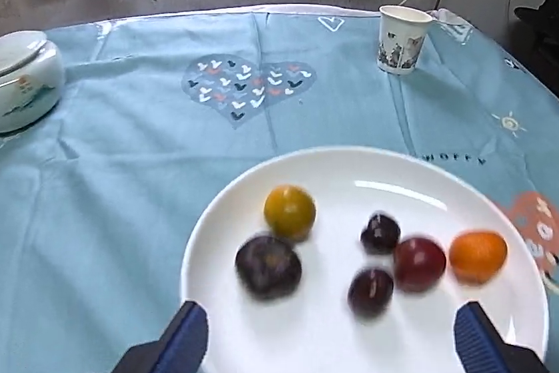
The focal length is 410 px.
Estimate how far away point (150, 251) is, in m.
0.29
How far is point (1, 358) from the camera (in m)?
0.20
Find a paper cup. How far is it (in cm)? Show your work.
Pixel: (405, 25)
Endpoints: (379, 39), (423, 41)
Span in the image = √((423 - 379)² + (41 - 39)²) = 44 px
Real span ≈ 5.8 cm
Depth = focal length × real span / span in the image = 410 × 5.8 / 44 = 54.0 cm
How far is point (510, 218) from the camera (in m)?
0.37
